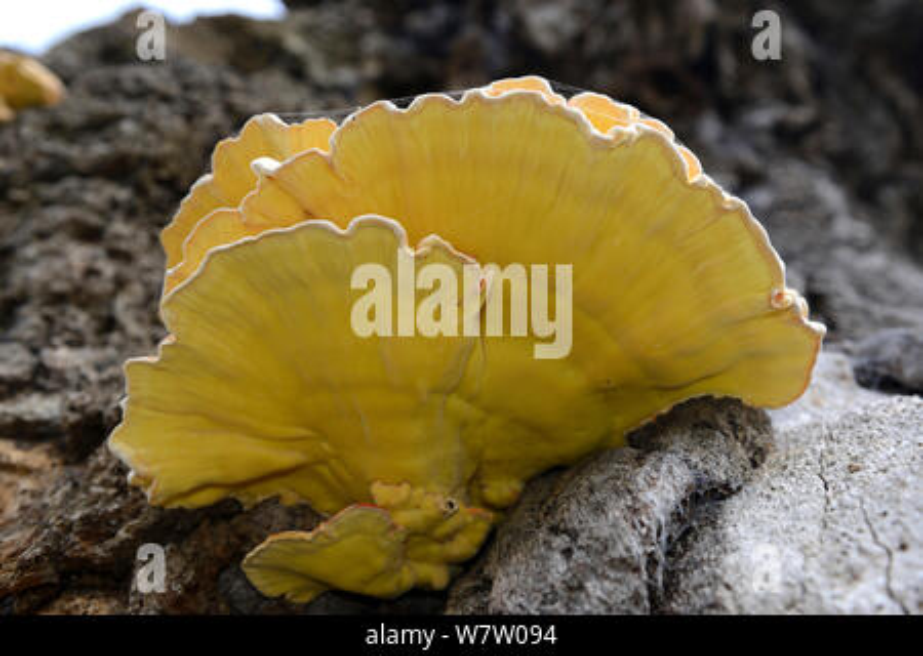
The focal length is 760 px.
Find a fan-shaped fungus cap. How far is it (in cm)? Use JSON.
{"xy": [450, 392], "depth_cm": 27.2}
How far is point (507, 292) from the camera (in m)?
0.26
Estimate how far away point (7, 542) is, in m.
0.31
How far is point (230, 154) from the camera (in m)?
0.28
